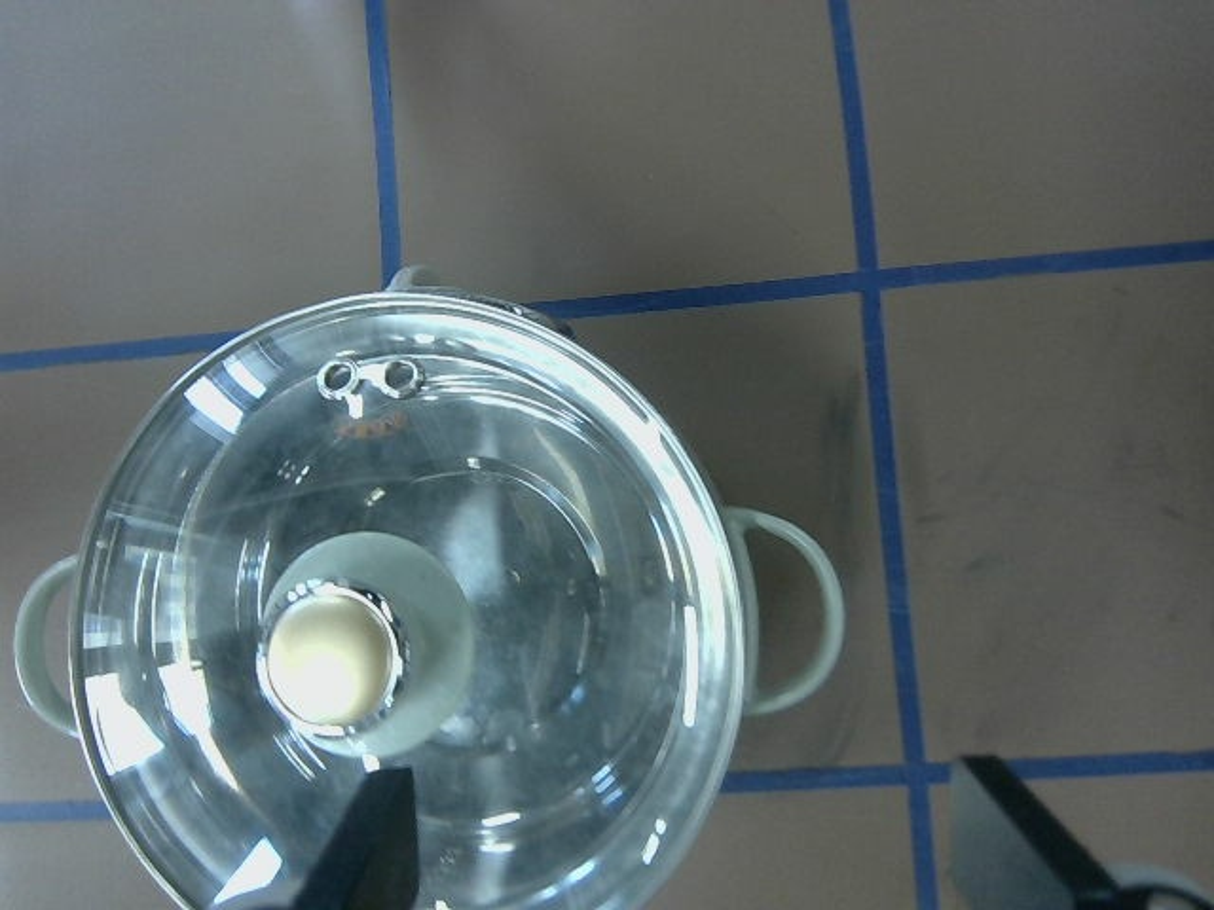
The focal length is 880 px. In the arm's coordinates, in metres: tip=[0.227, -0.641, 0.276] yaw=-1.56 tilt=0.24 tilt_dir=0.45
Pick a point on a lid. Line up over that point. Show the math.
Lid: pixel (323, 491)
Where the gripper would land: (692, 672)
Error right in the image ~ -0.157 m
Error up in the image ~ 0.072 m
Image right, in the arm's axes = (cos(yaw), sin(yaw)) = (cos(-1.56), sin(-1.56)) = (0.011, -1.000)
Image up, in the arm's axes = (-sin(yaw), cos(yaw)) = (1.000, 0.011)
Move = error right * image right + error up * image up = -0.157 * (0.011, -1.000) + 0.072 * (1.000, 0.011) = (0.070, 0.158) m
New position = tip + move = (0.227, -0.641) + (0.070, 0.158) = (0.297, -0.483) m
Length of the move = sqrt(0.070**2 + 0.158**2) = 0.173 m
Lined up before moving (within 0.02 m)? 0.173 >= 0.02, so no
